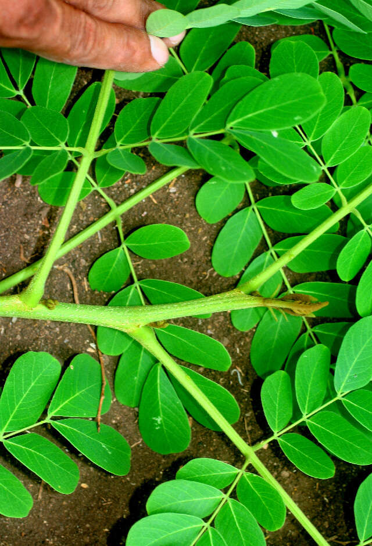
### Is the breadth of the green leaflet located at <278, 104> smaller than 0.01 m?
No

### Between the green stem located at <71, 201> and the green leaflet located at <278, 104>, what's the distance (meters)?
0.10 m

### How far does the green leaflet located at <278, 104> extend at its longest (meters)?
0.04 m

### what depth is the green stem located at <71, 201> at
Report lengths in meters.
0.32 m

